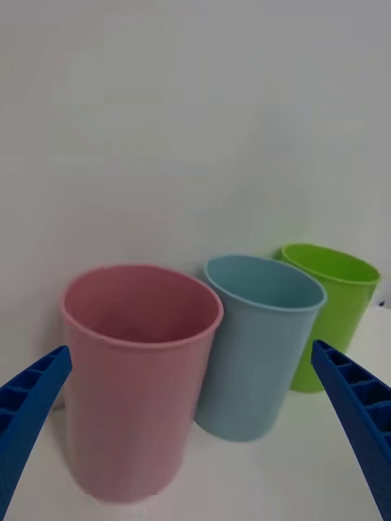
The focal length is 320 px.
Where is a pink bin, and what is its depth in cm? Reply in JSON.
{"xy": [140, 355], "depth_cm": 26.3}
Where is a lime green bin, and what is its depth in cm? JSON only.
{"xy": [348, 286], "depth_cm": 46.4}
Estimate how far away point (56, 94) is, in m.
0.310
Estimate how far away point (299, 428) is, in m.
0.475
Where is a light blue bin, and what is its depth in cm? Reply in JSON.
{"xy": [268, 319], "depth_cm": 35.9}
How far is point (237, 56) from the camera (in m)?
0.393
